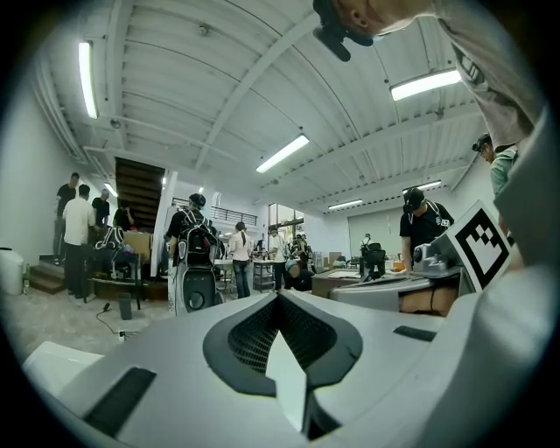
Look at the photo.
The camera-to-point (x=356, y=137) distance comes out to 1.85 m.
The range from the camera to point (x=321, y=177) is 3.19 m.
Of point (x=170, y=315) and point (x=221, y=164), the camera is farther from point (x=221, y=164).
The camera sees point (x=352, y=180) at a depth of 3.23 m.
